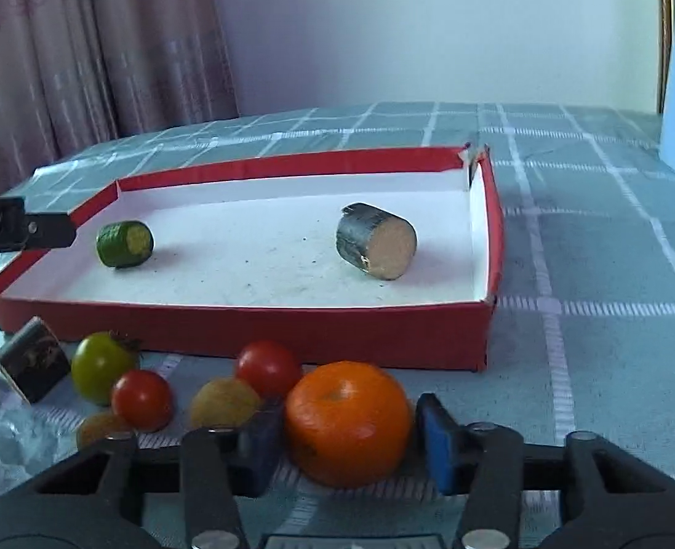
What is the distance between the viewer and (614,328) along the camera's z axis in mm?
188

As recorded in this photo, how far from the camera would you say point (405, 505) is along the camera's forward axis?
0.438 feet

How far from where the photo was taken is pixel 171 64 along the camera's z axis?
1.20m

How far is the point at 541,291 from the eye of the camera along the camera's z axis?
0.725 feet

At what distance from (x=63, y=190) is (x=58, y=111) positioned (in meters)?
0.53

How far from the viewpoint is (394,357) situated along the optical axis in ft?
0.61

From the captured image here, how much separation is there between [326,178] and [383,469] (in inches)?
10.28

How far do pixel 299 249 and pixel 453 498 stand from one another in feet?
0.62

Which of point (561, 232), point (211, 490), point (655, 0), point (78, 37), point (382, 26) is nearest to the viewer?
point (211, 490)

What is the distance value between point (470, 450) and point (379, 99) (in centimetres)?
120.7

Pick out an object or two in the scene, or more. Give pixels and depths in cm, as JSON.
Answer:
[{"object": "round orange fruit", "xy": [349, 424], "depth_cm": 12.0}]

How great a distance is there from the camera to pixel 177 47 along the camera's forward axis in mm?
1202

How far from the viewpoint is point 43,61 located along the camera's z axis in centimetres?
82.4

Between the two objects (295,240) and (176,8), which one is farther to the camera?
(176,8)

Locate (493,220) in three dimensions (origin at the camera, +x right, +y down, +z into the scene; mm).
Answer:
(81, -29, 228)

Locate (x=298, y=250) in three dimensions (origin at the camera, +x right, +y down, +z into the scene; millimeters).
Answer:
(-24, -15, 288)

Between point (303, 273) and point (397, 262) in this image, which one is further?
point (303, 273)

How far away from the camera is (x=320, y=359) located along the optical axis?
19.3 cm
